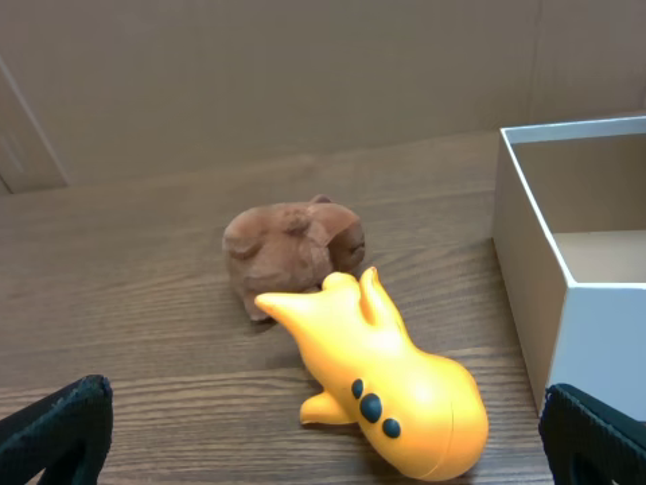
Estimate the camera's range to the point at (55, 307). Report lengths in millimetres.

414mm

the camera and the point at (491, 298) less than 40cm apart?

yes

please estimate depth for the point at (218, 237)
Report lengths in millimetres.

470mm

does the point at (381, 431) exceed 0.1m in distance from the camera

yes

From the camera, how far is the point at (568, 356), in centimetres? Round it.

21cm

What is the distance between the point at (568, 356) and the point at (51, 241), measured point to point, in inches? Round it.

22in

